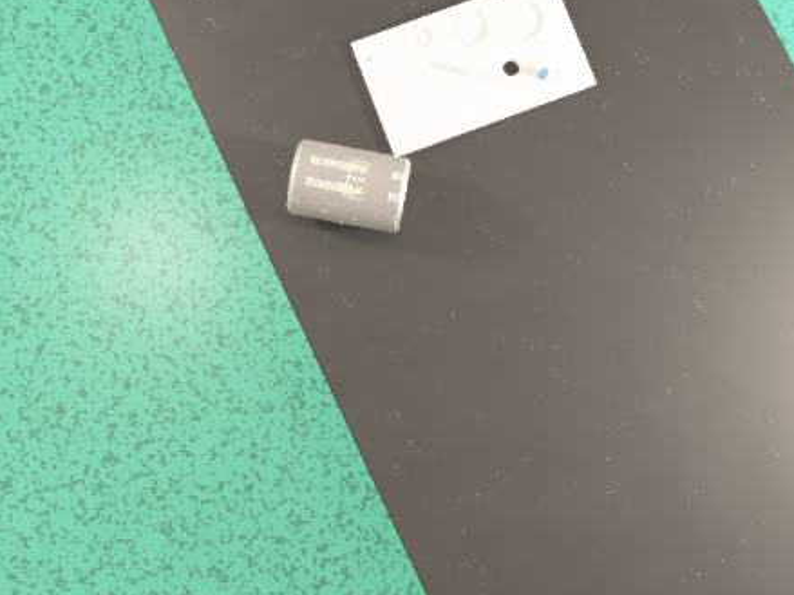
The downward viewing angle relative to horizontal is 85 deg.
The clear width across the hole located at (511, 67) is 2 cm.
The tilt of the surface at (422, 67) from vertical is 90 deg.
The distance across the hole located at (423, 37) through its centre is 2 cm.
